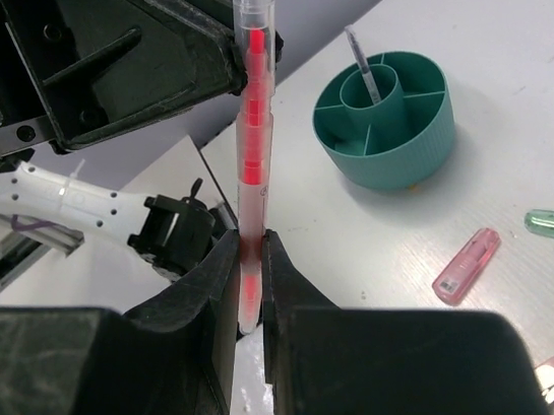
<question>Taking depth into account, what's the distance between point 197,25 and point 368,303 in inches?</question>
<answer>15.3</answer>
<question>camera to point 197,25 distance pls
Give it in inches.</question>
<answer>3.7</answer>
<question>How far do you reckon point 224,278 is from point 529,248 in inches?</question>
<answer>15.1</answer>
